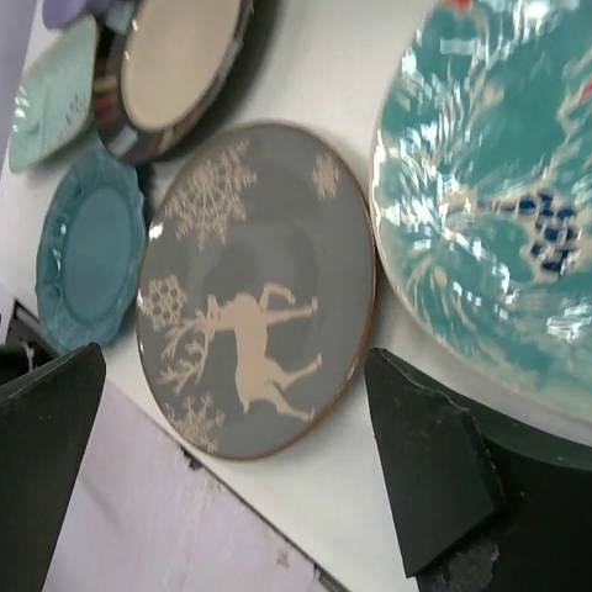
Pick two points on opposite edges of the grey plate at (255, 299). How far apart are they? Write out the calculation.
Real size ≈ 20.6 cm
Opposite edges: (223, 457), (289, 128)
Apparent size = √((289 - 223)² + (457 - 128)²) = 336 px
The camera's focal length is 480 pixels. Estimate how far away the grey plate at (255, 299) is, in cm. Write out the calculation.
Distance = focal length · real size / apparent size = 480 · 20.6 / 336 = 29.4 cm
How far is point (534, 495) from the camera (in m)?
0.063
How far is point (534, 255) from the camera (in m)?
0.199
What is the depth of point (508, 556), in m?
0.071
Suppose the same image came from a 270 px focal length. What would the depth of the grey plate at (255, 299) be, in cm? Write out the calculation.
Distance = focal length · real size / apparent size = 270 · 20.6 / 336 = 16.6 cm
